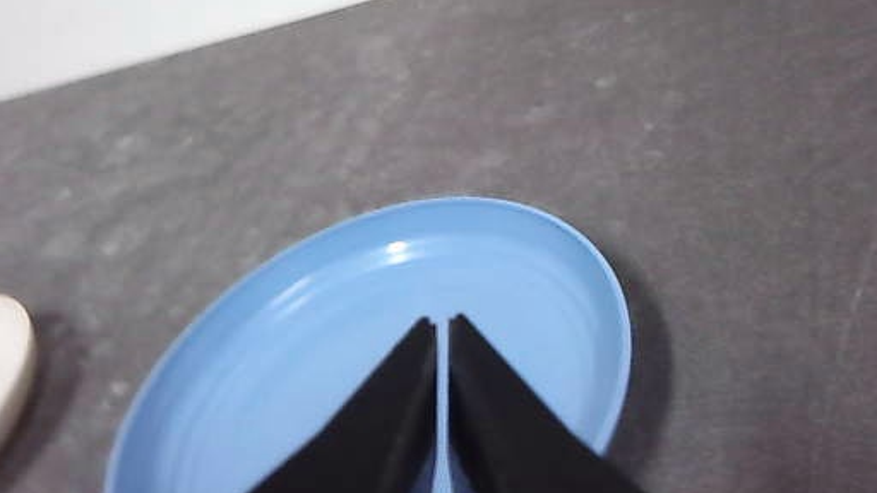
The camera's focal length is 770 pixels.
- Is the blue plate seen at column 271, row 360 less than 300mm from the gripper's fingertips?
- yes
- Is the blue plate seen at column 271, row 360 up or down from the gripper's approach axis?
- down
